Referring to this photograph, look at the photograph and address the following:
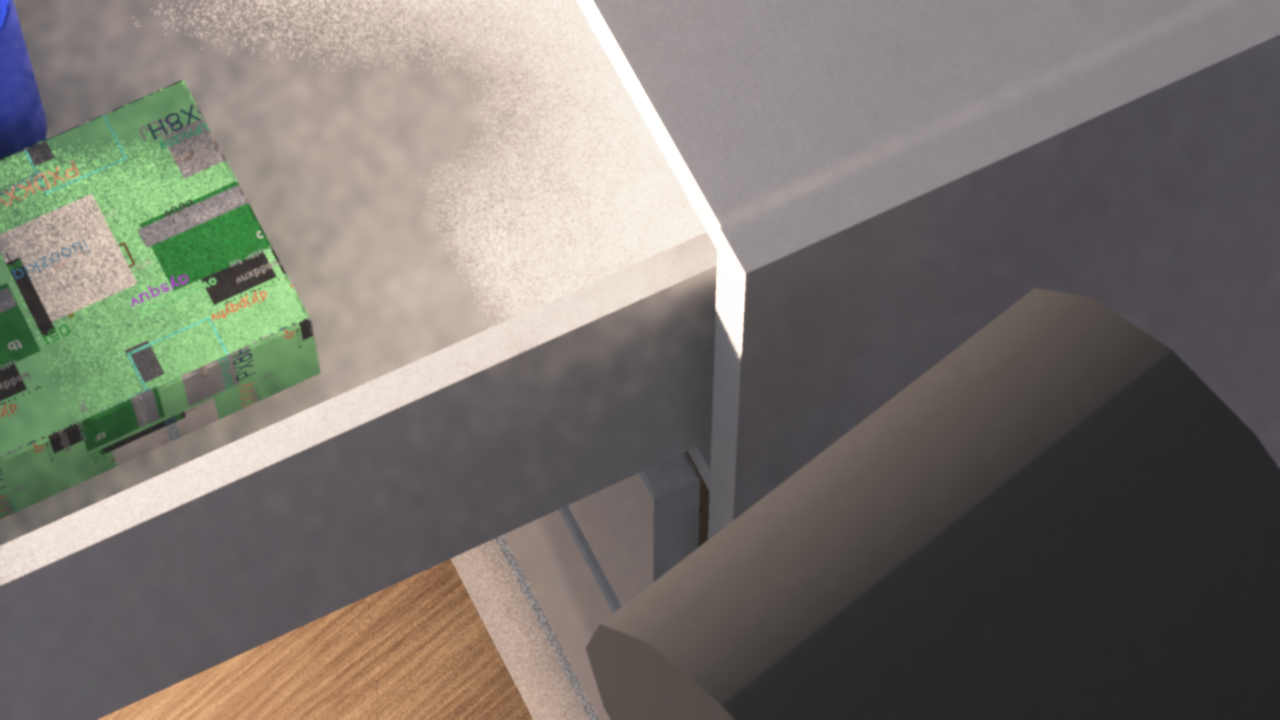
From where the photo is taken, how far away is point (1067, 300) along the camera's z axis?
76.9 cm

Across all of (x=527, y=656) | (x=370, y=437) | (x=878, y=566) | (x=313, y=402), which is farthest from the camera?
(x=527, y=656)

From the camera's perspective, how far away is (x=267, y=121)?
96.1 centimetres

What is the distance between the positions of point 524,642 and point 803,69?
438mm

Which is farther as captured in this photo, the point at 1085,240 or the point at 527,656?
the point at 527,656

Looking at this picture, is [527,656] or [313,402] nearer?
[313,402]

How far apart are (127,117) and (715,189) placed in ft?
0.572

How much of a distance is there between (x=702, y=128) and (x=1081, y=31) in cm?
8.1

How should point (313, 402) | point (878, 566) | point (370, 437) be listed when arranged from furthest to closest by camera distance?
point (313, 402), point (370, 437), point (878, 566)

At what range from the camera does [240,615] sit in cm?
88.8

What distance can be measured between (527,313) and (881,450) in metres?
0.116

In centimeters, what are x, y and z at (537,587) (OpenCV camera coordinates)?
(-2.9, 6.5, 116.5)

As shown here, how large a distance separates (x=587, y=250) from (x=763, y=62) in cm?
12.8

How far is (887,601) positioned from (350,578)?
204mm

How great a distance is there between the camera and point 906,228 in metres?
0.827

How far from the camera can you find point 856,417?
2.966ft

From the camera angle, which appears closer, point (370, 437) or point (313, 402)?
point (370, 437)

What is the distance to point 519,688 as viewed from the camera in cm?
129.1

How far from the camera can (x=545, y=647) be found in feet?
3.937

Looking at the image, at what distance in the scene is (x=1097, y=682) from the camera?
72.7 cm

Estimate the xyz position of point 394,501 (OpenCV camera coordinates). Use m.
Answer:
(-0.053, 0.031, 0.874)

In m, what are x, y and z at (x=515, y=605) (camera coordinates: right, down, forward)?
(-0.037, 0.074, 1.222)

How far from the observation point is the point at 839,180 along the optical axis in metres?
0.818
